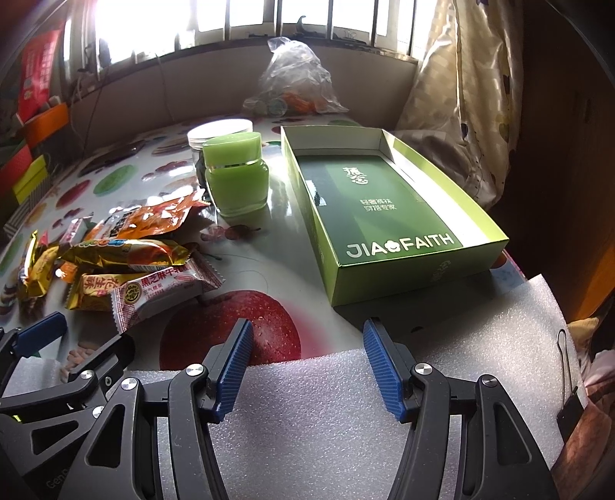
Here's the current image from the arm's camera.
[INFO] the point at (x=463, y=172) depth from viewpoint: 50.2 cm
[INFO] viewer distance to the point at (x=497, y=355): 10.7 cm
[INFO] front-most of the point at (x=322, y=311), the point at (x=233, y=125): the point at (x=322, y=311)
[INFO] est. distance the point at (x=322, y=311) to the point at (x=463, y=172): 61.3 cm
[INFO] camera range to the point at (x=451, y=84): 46.7 cm
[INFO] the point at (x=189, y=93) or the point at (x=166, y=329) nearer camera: the point at (x=166, y=329)
